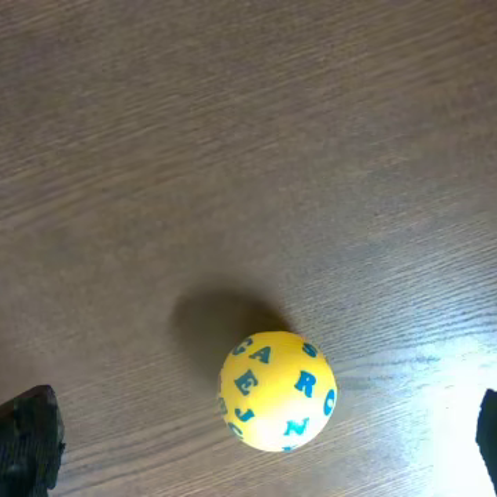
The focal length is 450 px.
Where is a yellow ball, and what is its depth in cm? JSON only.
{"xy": [276, 387], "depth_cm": 22.7}
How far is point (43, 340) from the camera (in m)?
0.27
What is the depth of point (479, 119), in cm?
27.8
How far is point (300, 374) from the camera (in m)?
0.23
